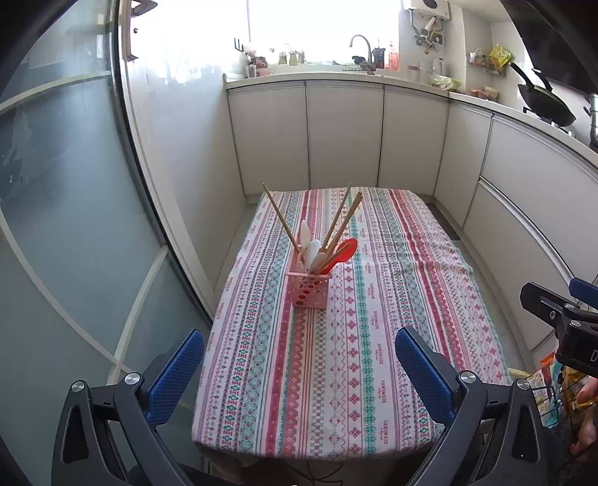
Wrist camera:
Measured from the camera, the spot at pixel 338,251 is 344 mm away.
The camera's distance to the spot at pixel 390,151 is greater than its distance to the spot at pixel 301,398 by 801 mm.
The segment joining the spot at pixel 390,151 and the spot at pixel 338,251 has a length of 1085 mm.
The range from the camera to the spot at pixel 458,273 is 490 mm.
